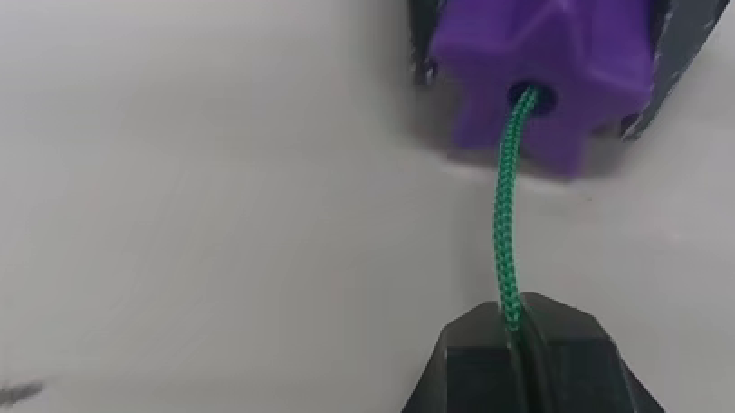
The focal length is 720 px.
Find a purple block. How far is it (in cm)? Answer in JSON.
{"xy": [538, 13], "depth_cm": 9.3}
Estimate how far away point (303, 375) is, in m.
0.10
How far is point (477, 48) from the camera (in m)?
0.10
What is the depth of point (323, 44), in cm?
13.3
